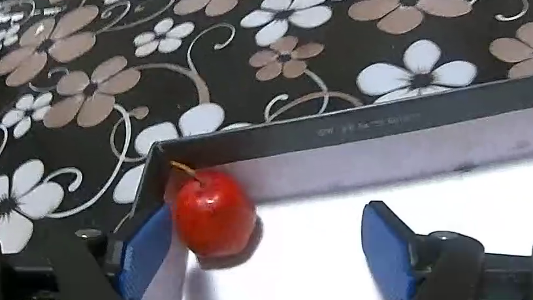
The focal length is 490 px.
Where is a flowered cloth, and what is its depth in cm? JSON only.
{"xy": [334, 1], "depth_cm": 30.6}
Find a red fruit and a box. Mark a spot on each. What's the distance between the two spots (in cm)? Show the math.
Red fruit: at (215, 214), depth ≈ 17.2 cm
Box: at (400, 122), depth ≈ 16.9 cm
Gap across the image ≈ 7.4 cm
Depth gap = 17.2 - 16.9 = 0.3 cm
Distance = √(gap across the image² + depth gap²) = √(7.4² + 0.3²) = 7.4 cm
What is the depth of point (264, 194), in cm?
19.5
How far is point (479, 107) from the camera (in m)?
0.163
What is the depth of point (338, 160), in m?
0.181
